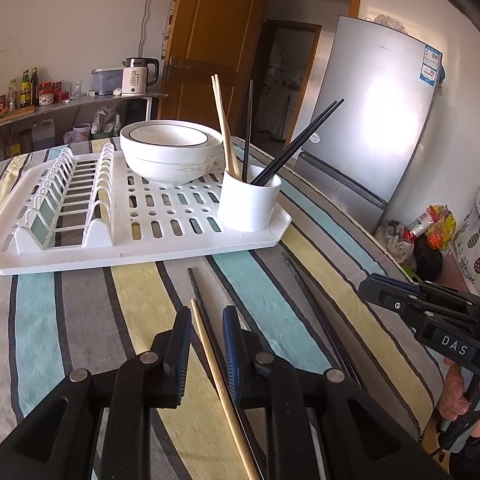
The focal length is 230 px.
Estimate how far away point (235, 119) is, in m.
1.77
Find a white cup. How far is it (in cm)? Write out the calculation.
Location: (246, 207)
Edge pixels: (220, 196), (275, 206)
Size in the image = √((275 - 220)² + (206 - 196)²) = 56 px
True size ≈ 6.4 cm
Depth = focal length × true size / size in the image = 230 × 6.4 / 56 = 26.3 cm
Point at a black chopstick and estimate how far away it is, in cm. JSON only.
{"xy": [261, 179], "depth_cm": 27.3}
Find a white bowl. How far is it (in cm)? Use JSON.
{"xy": [162, 164], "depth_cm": 27.7}
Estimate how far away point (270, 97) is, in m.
3.02
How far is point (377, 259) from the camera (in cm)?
31.1
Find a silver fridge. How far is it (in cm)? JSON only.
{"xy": [354, 142], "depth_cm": 75.5}
